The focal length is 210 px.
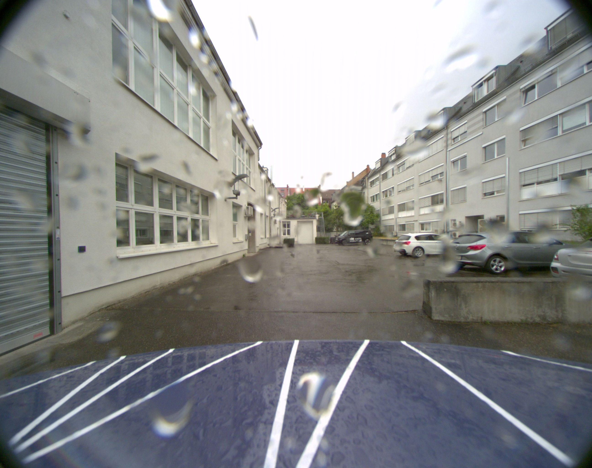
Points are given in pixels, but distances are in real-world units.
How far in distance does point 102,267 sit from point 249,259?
334 inches

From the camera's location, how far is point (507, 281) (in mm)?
6929

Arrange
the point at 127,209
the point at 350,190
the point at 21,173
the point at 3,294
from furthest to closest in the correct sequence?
1. the point at 350,190
2. the point at 127,209
3. the point at 21,173
4. the point at 3,294

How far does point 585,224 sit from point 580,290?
1290 cm

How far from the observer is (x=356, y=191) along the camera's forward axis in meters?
45.7

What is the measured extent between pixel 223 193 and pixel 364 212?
31.6m

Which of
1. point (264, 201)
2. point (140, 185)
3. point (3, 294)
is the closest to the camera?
point (3, 294)

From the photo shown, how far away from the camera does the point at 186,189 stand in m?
7.04

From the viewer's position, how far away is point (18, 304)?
281 centimetres

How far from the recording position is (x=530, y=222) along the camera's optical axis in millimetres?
14818

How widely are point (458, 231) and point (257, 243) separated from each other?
19899mm

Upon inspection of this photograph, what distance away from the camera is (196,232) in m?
9.91

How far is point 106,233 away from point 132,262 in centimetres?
82

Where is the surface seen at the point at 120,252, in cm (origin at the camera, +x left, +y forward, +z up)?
(395, 464, -37)

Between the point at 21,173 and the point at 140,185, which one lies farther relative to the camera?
the point at 140,185

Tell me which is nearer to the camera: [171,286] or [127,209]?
[127,209]

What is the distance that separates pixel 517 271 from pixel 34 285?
39.2 ft

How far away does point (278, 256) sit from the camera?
14.2 metres

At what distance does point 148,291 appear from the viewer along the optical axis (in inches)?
202

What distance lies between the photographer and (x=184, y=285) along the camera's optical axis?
647 cm

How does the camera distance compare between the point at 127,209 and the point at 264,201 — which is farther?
the point at 264,201

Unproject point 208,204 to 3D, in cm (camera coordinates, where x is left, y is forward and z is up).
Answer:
(377, 887, 137)

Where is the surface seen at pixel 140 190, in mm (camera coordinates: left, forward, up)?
(4786, 6364, 1410)
